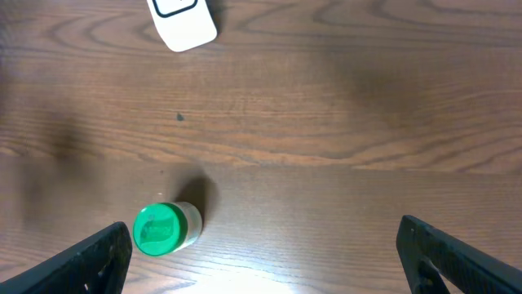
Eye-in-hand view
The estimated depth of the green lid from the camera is 31.7 cm.
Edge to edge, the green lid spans 6.3 cm.
